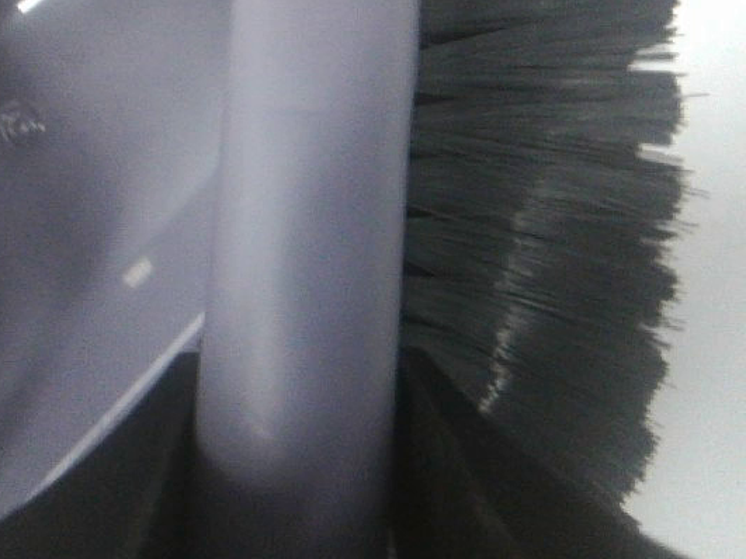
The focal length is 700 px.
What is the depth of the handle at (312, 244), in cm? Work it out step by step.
Physical span ≈ 2.7 cm
Edge pixels: (215, 238), (403, 250)
Apparent span = √((403 − 215)² + (250 − 238)²) = 188 px
Distance = focal length × physical span ÷ apparent span = 700 × 2.7 ÷ 188 = 10.1 cm
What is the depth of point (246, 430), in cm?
9.1
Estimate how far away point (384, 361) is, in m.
0.096
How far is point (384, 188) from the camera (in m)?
0.099
